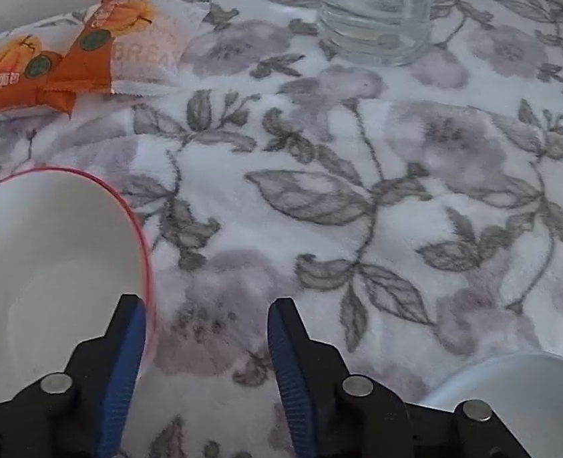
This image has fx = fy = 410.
Operator: Estimate, in the real 3D scene, the distance from point 179,106 to point 136,166. Round it. Reply in plain English.
Robot: The distance of point 179,106 from point 136,166 is about 5 cm.
Operator: Q: distance between point 278,243 and point 367,56? Round it. Reply in plain English.
Robot: The distance from point 278,243 to point 367,56 is 14 cm.
Operator: Who is nearer to the camera, point 316,23 or point 305,99? Reply in plain English.
Robot: Of point 316,23 and point 305,99, the camera is closer to point 305,99.
Operator: What's the camera's distance to point 278,243? Round it. Reply in plain English.
Robot: Along the camera's viewing axis, point 278,243 is 20 cm out.
